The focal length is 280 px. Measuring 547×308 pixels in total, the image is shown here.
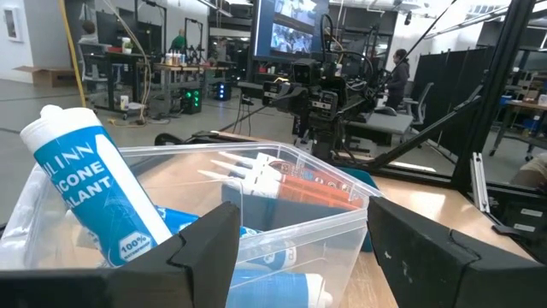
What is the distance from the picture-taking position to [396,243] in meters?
0.084

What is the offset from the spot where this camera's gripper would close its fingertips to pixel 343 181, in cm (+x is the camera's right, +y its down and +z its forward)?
(5.8, 0.6, 17.2)

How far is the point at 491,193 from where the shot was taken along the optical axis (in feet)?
2.282

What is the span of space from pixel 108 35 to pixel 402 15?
452.4cm

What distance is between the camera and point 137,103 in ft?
13.379

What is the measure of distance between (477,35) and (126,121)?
203.68 inches

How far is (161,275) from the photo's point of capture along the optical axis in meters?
0.048

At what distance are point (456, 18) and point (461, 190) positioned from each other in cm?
452.9

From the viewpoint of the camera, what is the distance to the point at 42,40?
4367 mm

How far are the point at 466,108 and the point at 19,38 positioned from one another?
234.06 inches

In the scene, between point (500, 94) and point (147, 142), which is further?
point (147, 142)

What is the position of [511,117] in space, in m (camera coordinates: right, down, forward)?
(3.368, -0.557, 3.909)

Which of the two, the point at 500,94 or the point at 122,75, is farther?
the point at 122,75

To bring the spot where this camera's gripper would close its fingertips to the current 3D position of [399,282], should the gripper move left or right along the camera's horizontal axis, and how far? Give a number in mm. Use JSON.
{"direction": "right", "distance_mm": 27}

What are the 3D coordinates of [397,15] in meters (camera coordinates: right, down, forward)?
(1.951, -2.265, 4.416)

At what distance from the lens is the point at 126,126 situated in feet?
11.683

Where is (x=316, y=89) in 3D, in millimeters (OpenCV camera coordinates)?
(87, -143, 588)

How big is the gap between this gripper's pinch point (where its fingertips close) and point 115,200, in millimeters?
134

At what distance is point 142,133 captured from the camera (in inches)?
131.20

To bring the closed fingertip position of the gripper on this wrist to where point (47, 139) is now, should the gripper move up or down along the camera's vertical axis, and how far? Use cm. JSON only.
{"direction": "up", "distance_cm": 3.0}

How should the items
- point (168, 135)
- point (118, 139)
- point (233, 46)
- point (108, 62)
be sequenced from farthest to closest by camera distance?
point (233, 46)
point (108, 62)
point (118, 139)
point (168, 135)

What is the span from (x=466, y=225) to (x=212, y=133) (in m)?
0.722

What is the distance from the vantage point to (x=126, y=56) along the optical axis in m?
3.854

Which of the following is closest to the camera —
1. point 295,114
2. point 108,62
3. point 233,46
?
point 295,114

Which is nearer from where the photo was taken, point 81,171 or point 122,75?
point 81,171

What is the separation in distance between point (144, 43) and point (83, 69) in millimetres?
983

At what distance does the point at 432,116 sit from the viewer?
3273 millimetres
